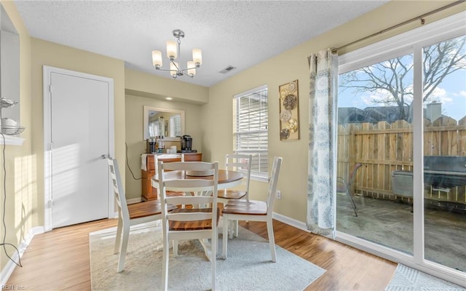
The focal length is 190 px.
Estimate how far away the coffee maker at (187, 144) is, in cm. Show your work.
Opposite edges: (186, 134), (186, 152)
Actual size ~ 39.7 cm
Size in the image = 152 - 134 = 18 px
Distance = focal length * actual size / size in the image = 190 * 39.7 / 18 = 419.1 cm
